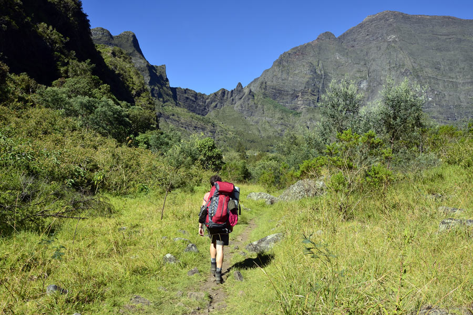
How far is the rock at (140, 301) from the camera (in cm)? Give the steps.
Edges: (130, 299), (149, 301)
Actual size ≈ 32.9 cm
Size in the image = √((149 − 130)² + (301 − 299)²) = 19 px
Focal length ≈ 220 px
Depth = focal length × actual size ÷ size in the image = 220 × 32.9 ÷ 19 = 380.9 cm
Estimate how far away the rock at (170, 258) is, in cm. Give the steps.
Edges: (163, 258), (178, 260)
Actual size ≈ 37.8 cm
Size in the image = √((178 − 163)² + (260 − 258)²) = 15 px
Depth = focal length × actual size ÷ size in the image = 220 × 37.8 ÷ 15 = 554.4 cm
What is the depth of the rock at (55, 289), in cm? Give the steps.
Edges: (46, 290), (67, 290)
Actual size ≈ 33.2 cm
Size in the image = 67 − 46 = 21 px
Depth = focal length × actual size ÷ size in the image = 220 × 33.2 ÷ 21 = 347.8 cm
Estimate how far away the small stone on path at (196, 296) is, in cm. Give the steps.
Edges: (187, 296), (205, 295)
Actual size ≈ 32.4 cm
Size in the image = √((205 − 187)² + (296 − 295)²) = 18 px
Depth = focal length × actual size ÷ size in the image = 220 × 32.4 ÷ 18 = 396.0 cm
